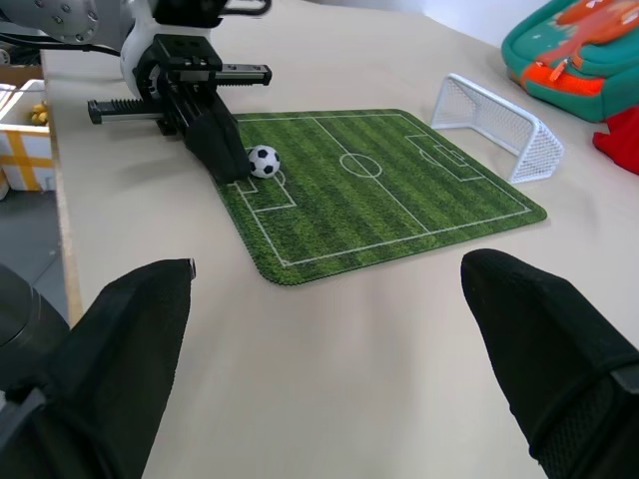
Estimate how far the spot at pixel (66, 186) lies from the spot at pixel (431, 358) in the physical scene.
About 22 centimeters.

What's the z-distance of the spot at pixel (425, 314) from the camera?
About 20 centimeters.

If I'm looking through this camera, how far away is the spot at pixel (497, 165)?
About 36 centimeters.

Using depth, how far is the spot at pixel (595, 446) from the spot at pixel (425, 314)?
About 14 centimeters.

